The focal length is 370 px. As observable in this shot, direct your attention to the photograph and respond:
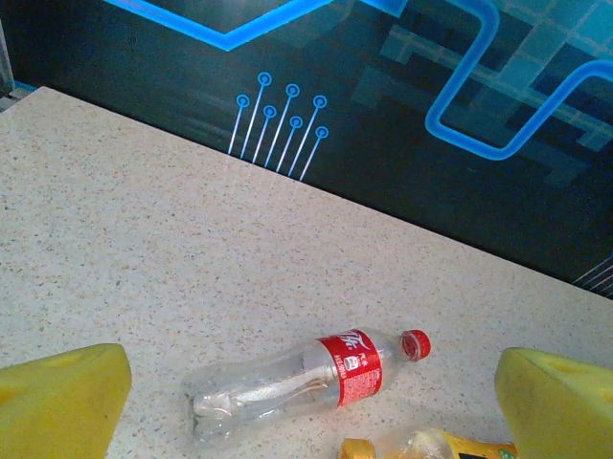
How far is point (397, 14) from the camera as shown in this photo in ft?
1.285

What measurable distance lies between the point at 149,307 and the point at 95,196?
15.1 centimetres

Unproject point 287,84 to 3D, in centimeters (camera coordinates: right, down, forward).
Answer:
(-2.3, -17.8, 45.8)

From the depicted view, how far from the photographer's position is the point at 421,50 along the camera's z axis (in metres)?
0.412

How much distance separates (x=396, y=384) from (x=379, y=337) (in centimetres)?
7.7

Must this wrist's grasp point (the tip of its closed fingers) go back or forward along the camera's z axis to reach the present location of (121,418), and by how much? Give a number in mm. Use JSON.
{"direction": "forward", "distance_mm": 192}

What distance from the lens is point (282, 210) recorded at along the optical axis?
498 mm

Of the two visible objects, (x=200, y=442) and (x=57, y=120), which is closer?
(x=200, y=442)

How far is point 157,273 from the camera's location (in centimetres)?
37.5

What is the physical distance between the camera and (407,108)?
1.511 feet

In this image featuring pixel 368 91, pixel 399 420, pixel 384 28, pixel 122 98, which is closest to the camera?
pixel 399 420

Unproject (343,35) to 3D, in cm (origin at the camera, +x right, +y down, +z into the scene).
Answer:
(4.1, -21.5, 41.2)

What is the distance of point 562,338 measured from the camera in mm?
528

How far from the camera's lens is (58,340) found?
0.304 metres

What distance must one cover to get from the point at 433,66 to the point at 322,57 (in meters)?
0.127

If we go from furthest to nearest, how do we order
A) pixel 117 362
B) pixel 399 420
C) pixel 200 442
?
pixel 399 420, pixel 200 442, pixel 117 362

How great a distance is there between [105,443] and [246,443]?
0.830 ft

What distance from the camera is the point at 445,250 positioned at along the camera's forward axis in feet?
1.859

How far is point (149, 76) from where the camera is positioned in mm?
472

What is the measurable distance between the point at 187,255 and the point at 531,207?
47.9cm

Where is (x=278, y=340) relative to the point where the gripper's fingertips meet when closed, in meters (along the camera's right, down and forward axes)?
(-0.030, 0.078, 0.281)

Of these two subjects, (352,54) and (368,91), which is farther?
(368,91)

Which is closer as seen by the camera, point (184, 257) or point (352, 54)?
point (184, 257)

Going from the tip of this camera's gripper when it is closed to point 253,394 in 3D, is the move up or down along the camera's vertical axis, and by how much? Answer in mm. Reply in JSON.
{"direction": "down", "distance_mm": 93}

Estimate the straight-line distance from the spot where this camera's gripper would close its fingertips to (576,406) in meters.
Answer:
0.054

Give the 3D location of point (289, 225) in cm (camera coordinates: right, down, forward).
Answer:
(-2.2, -0.5, 48.5)

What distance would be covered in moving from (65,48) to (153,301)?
0.351 meters
